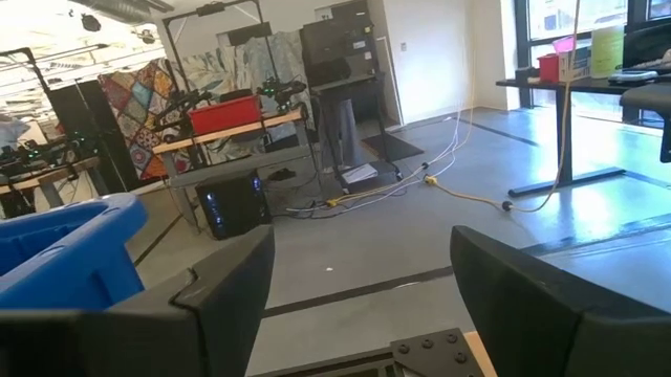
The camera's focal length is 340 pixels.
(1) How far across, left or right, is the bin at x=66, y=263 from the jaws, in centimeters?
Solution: 13.2 centimeters to the left
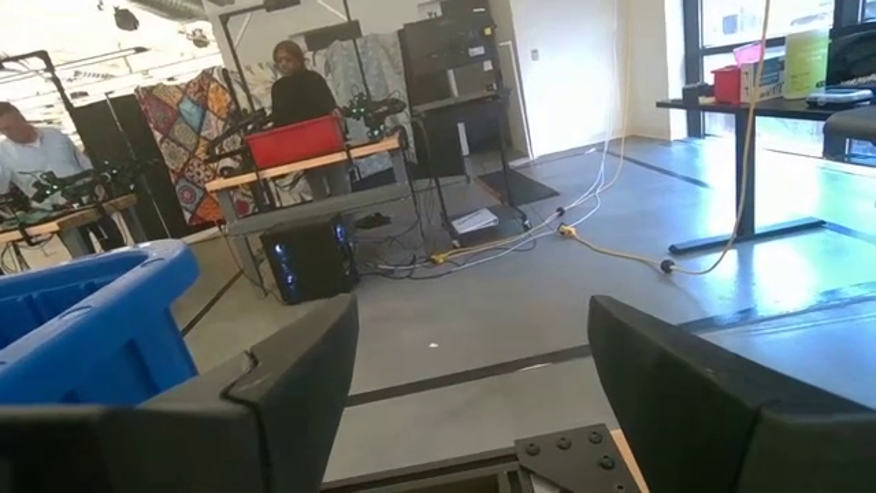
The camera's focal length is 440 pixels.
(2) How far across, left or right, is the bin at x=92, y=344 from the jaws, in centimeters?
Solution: 12.8 centimeters to the left
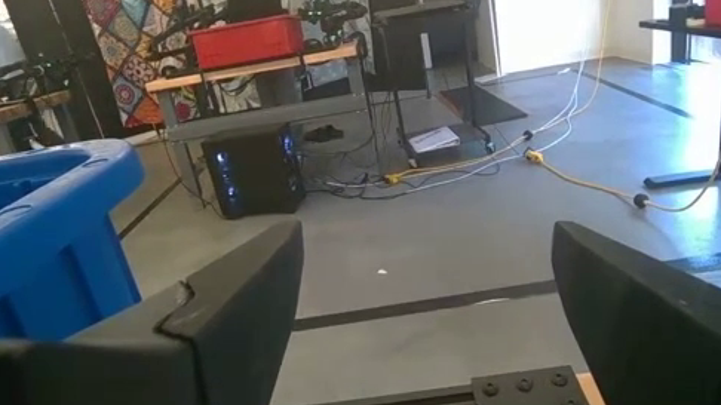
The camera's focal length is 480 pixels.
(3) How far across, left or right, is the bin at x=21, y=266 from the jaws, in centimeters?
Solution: 12.3 centimeters to the left
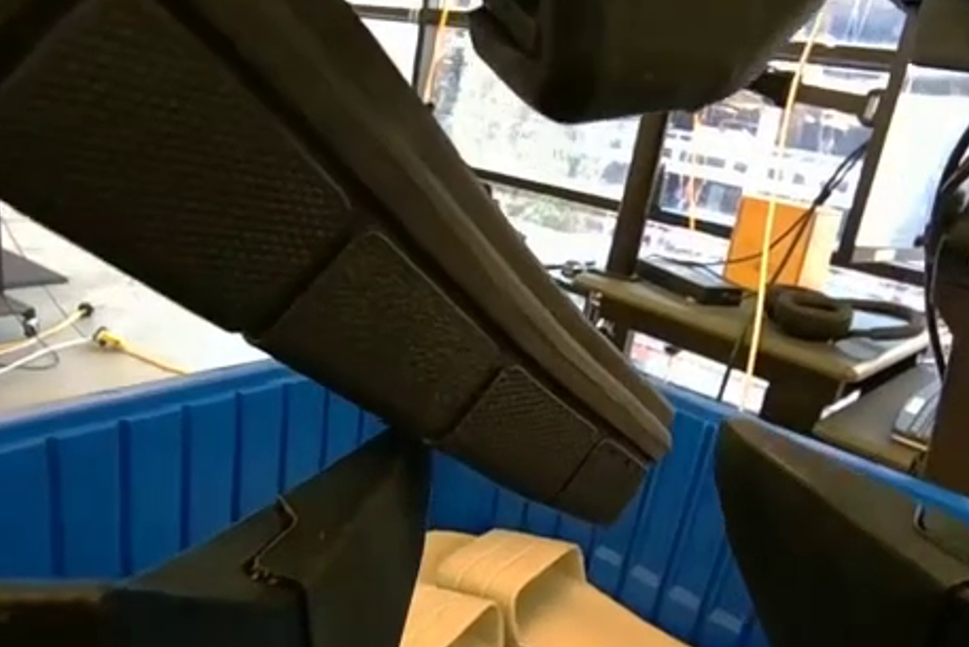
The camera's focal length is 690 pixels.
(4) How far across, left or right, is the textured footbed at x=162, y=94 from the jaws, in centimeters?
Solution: 4.1 centimeters to the left
